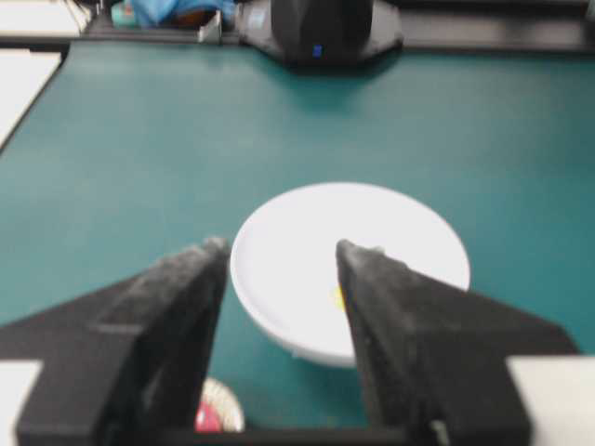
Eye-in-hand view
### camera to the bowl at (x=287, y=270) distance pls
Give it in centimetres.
Approximately 43.9 cm.

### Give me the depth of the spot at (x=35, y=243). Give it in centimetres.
Maybe 50.3 cm.

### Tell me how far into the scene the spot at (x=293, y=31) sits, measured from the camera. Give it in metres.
0.737 m, roughly.

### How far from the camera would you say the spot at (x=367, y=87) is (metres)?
Its depth is about 0.715 m.

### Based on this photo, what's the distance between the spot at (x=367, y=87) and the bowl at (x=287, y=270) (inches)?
approx 13.9 in

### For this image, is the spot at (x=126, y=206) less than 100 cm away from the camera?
yes

